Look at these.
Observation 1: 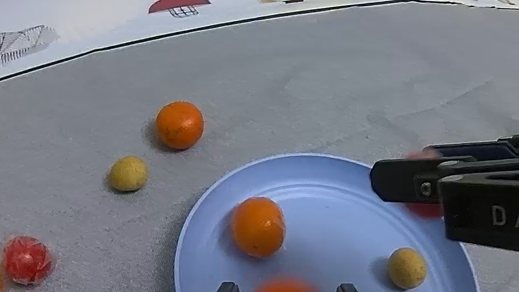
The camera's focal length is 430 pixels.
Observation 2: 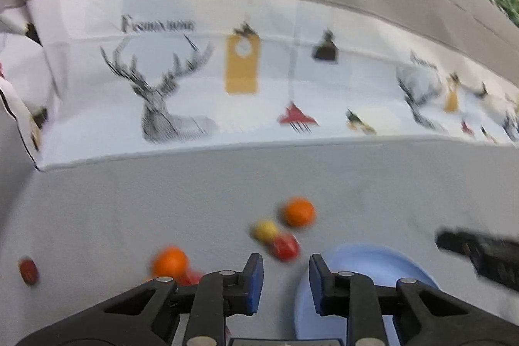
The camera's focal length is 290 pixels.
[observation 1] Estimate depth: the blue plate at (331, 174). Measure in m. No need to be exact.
About 0.32 m.
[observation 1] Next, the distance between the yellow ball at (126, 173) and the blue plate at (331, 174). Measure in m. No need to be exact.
approx 0.15 m
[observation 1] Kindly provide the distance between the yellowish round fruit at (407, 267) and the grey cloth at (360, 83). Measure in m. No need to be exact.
About 0.23 m apart.
